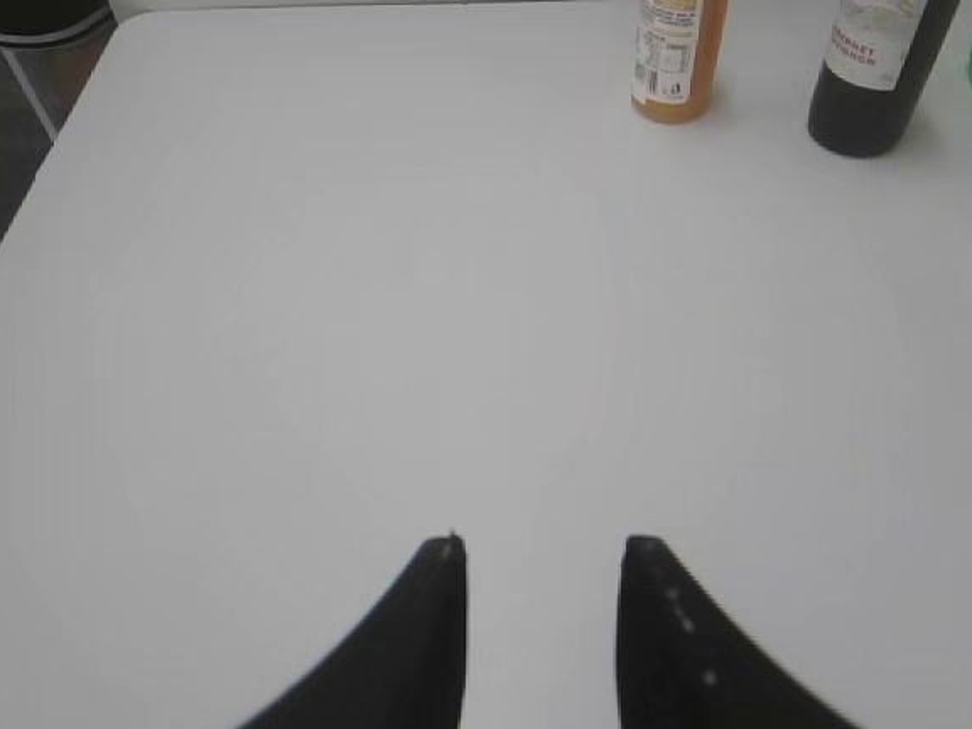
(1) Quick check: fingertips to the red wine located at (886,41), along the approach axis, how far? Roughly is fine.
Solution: Approximately 15 in.
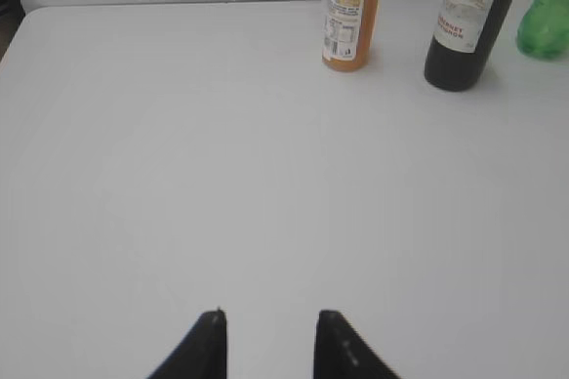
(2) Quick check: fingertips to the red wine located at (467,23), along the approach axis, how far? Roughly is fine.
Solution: Approximately 15 in.
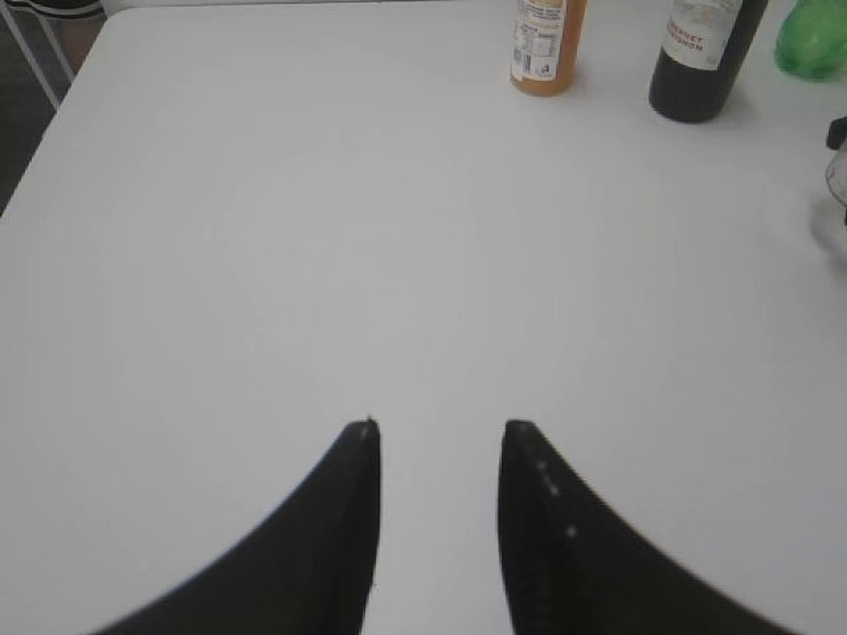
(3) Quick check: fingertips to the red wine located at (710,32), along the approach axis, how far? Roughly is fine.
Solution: Approximately 15 in.
